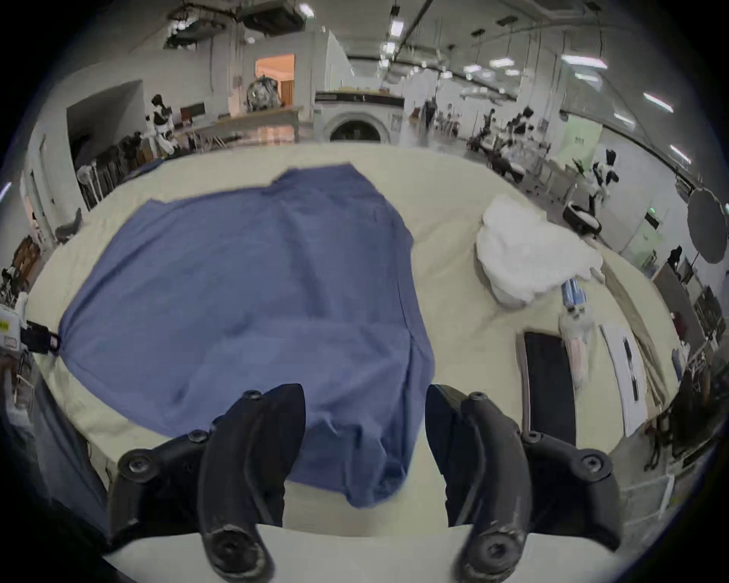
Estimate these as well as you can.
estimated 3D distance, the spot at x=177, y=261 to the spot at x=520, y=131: 466.7 centimetres
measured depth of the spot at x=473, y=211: 41.2 centimetres
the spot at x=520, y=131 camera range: 243.4 centimetres
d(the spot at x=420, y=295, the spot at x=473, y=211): 29.6 centimetres
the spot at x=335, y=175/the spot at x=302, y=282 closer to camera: the spot at x=302, y=282
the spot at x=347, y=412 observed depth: 15.8 centimetres
